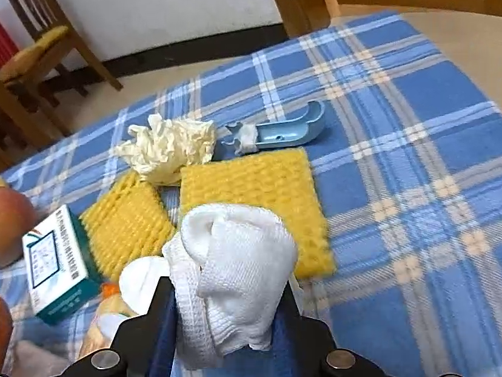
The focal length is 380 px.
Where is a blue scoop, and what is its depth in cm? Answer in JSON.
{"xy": [282, 135], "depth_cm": 24.9}
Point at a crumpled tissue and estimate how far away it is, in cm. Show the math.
Pixel: (168, 146)
Edge pixels: (120, 143), (211, 158)
Span in the image = √((211 - 120)² + (158 - 143)²) = 92 px
Real span ≈ 6.4 cm
Depth = focal length · real span / span in the image = 380 · 6.4 / 92 = 26.4 cm
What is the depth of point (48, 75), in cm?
200.8
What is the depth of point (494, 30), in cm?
101.3
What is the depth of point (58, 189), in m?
0.35
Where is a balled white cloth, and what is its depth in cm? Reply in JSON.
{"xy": [228, 249], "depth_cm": 10.5}
